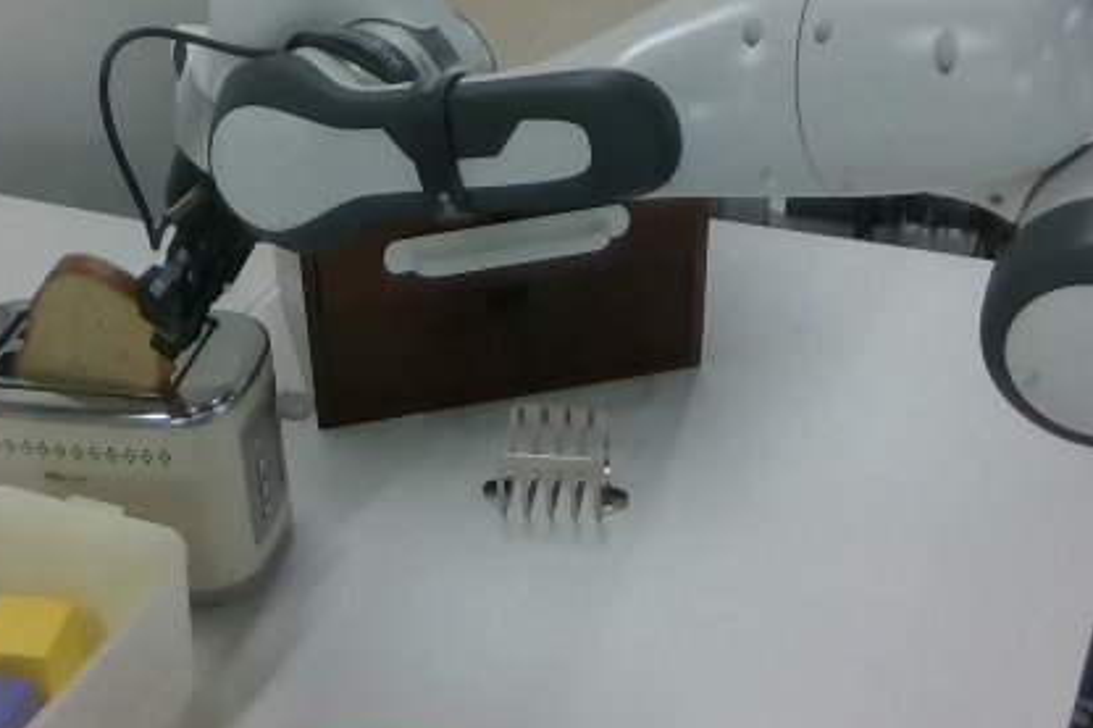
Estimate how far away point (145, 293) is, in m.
1.002
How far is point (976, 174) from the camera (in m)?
0.663
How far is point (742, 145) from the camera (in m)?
0.699
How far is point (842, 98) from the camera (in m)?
0.663
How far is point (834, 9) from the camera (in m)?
0.664
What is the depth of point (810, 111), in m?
0.673
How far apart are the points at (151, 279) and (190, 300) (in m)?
0.052
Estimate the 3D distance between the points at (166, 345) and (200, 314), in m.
0.037
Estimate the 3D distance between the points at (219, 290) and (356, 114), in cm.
33.8
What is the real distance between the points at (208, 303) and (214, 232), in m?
0.112
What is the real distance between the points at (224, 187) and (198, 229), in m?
0.174
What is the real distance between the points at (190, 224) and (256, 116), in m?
0.208
